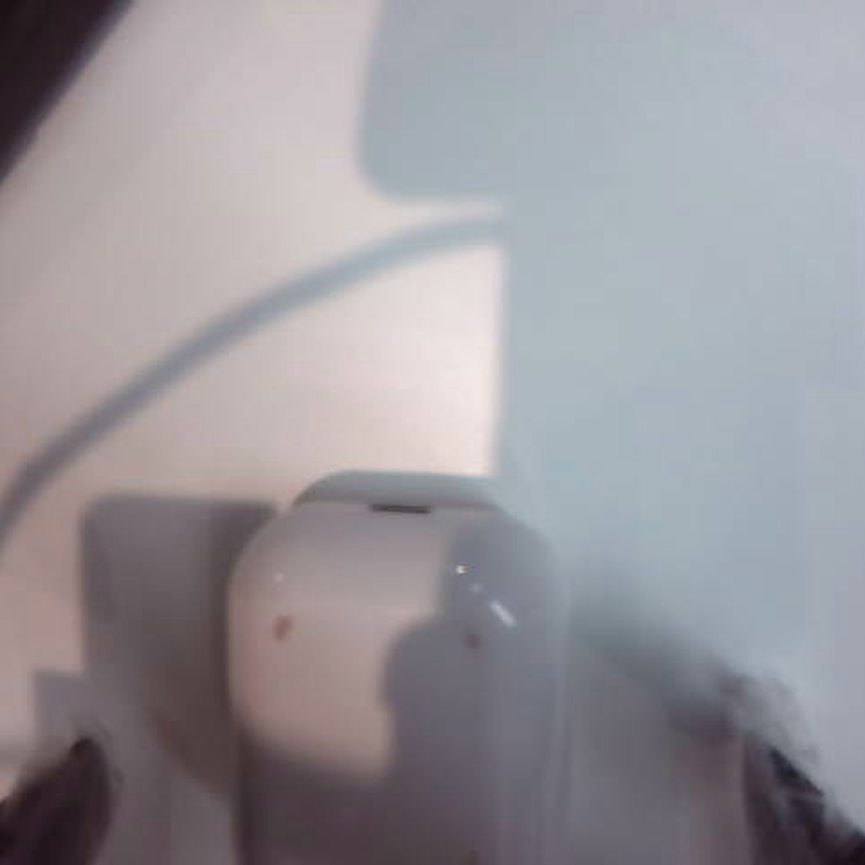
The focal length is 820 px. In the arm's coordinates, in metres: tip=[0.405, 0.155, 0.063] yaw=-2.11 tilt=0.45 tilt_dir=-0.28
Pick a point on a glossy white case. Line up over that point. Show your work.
Glossy white case: pixel (395, 658)
Going straight down, the gripper lands at: (425, 741)
Gap right in the image ≈ -0.004 m
Gap up in the image ≈ 0.009 m
Image right, in the arm's axes = (cos(yaw), sin(yaw)) = (cos(-2.11), sin(-2.11)) = (-0.513, -0.858)
Image up, in the arm's axes = (-sin(yaw), cos(yaw)) = (0.858, -0.513)
Move = gap right × image right + gap up × image up = -0.004 × (-0.513, -0.858) + 0.009 × (0.858, -0.513) = (0.010, -0.001) m
Goal = tip + move = (0.405, 0.155) + (0.010, -0.001) = (0.415, 0.154) m
Length of the move = √(0.010² + (-0.001)²) = 0.010 m
Lined up before moving (within 0.02 m)? 0.010 < 0.02, so yes
